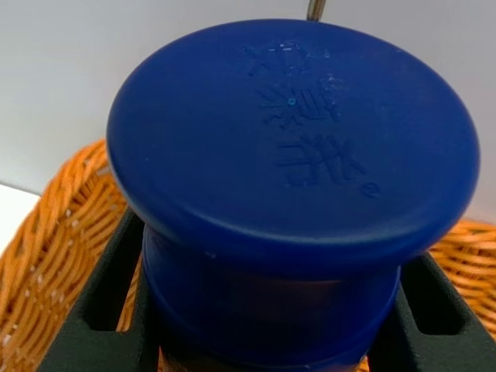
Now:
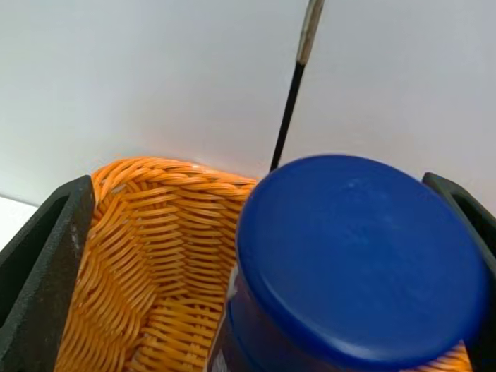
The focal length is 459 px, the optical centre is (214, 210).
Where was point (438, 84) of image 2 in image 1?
[470, 48]
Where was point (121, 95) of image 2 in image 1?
[105, 66]
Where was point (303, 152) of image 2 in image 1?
hidden
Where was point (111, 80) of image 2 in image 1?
[93, 49]
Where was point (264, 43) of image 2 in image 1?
[266, 1]
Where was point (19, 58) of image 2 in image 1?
out of view
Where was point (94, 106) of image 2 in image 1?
[76, 79]
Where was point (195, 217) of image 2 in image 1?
hidden
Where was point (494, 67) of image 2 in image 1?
out of view
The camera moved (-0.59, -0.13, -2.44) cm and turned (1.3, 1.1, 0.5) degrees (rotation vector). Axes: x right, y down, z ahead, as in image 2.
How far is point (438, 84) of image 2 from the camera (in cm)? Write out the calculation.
Match in image 1: (470, 48)
Lens distortion: small
Without the rotation = (470, 48) rotated by (-1.3, -1.1, -0.5) degrees = (455, 59)
Shift in y = 59 - 84 = -25 px
Pixels from centre = 59 - 210 = -151 px
Depth = (focal length * move down - pixels from centre * move ahead) / shift = (459 * (-0.13) - (-151) * (-2.44)) / (-25) = (-59.67 - 368.44) / (-25) = -428.11 / (-25) = 17.1 cm
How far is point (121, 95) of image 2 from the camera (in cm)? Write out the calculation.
Match in image 1: (105, 66)
Lens distortion: small
Without the rotation = (105, 66) rotated by (-1.3, -1.1, -0.5) degrees = (95, 78)
Shift in x = 95 - 121 = -26 px
Pixels from centre = 95 - 214 = -119 px
Depth = (focal length * move right - pixels from centre * move ahead) / shift = (459 * (-0.59) - (-119) * (-2.44)) / (-26) = (-270.81 - 290.36) / (-26) = -561.17 / (-26) = 21.6 cm
